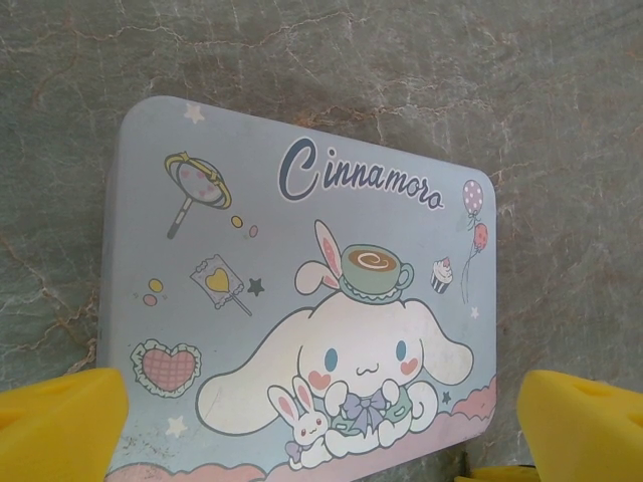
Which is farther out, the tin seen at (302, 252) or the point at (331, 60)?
the point at (331, 60)
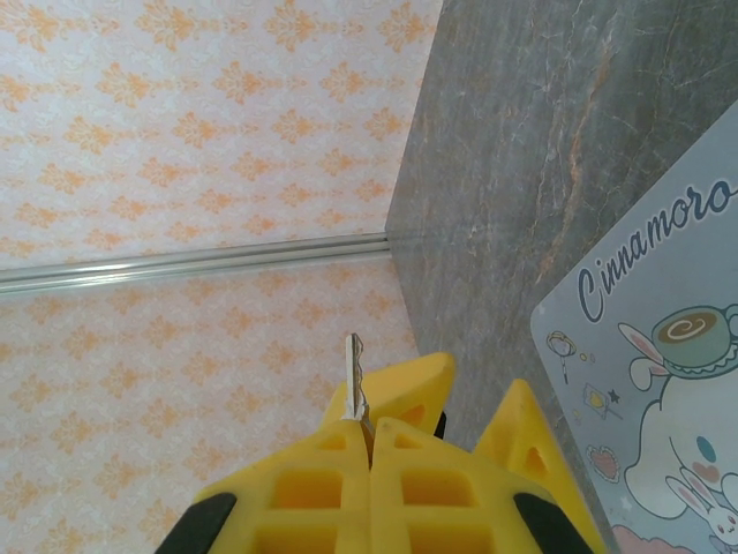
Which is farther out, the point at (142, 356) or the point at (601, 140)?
the point at (142, 356)
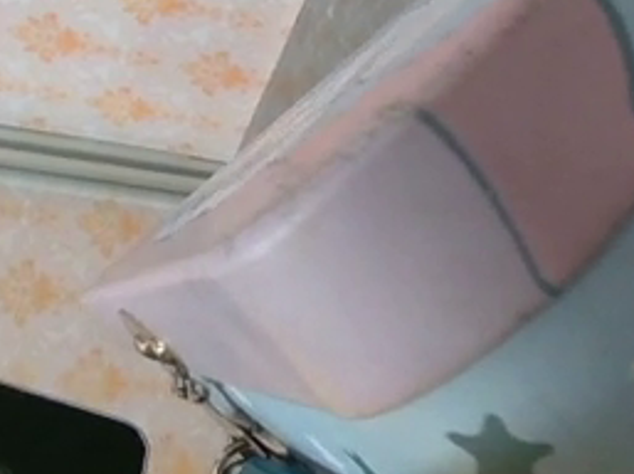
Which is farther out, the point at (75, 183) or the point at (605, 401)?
the point at (75, 183)
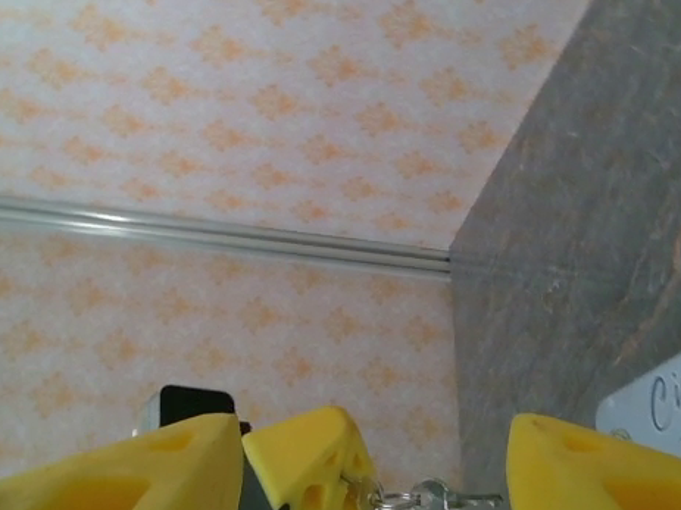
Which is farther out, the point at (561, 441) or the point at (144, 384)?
the point at (144, 384)
